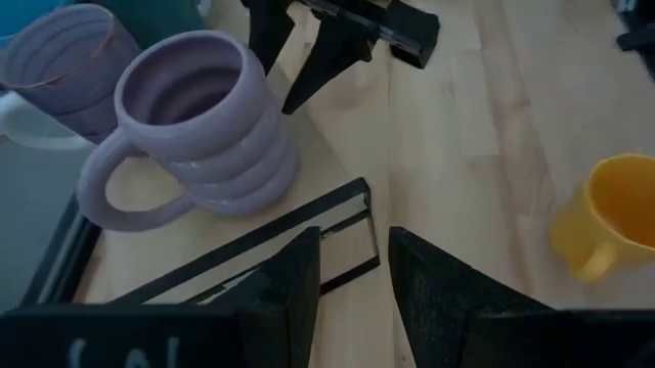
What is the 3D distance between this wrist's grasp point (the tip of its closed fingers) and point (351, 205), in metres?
0.124

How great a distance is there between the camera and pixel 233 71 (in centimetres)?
19.0

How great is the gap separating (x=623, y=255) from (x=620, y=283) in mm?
89

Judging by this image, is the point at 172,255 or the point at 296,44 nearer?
the point at 172,255

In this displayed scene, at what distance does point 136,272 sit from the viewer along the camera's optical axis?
0.231 m

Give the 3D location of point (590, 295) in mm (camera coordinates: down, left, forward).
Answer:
(106, -253, 319)

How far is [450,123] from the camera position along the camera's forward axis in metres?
0.436

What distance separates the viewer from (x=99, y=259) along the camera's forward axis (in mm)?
416

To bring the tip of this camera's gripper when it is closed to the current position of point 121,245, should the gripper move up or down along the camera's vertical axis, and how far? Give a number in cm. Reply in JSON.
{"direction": "down", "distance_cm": 2.4}

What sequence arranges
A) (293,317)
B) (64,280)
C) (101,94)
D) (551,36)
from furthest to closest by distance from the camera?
(551,36) → (64,280) → (101,94) → (293,317)

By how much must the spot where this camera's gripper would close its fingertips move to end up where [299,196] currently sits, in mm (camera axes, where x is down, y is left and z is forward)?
(-12, 32, 135)

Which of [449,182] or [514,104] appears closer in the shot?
[449,182]

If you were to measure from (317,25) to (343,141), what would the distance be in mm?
256

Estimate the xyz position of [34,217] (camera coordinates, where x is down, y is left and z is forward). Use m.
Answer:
(0.042, 0.409, 0.454)

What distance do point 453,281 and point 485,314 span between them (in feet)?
0.042

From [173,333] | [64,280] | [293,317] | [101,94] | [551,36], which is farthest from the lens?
[551,36]

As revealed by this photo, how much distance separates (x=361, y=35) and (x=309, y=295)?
0.645 feet

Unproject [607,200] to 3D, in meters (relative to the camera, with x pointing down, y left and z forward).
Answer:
(0.014, -0.275, 0.325)

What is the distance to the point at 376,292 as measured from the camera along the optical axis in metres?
0.347

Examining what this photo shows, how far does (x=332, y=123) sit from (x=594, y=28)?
1.338ft

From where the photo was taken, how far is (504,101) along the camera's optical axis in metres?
0.441

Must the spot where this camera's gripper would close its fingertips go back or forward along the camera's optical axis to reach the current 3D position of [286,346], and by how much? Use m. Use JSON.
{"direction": "back", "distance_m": 0.052}

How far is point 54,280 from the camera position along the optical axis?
39.0 centimetres

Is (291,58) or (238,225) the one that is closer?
(238,225)

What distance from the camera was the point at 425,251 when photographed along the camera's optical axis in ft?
0.281

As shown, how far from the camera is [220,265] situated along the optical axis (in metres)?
0.205

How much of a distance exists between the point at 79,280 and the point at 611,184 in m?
0.591
